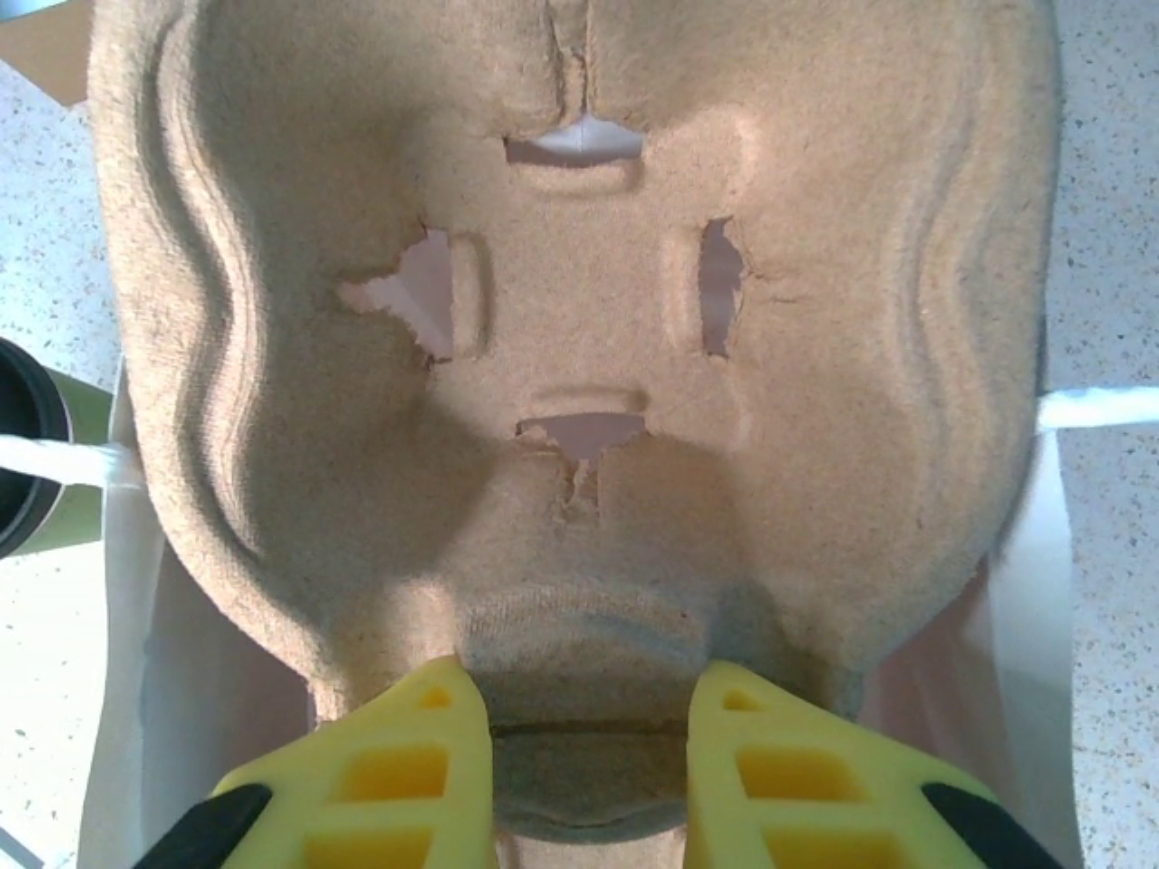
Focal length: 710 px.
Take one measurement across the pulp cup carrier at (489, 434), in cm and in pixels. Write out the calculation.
Real span ~ 10.3 cm
Endpoints: (138, 434), (1033, 434)
Span in the image = 1033 - 138 = 895 px
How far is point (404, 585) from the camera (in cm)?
9.3
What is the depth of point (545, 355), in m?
0.12
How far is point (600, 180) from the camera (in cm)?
11.2
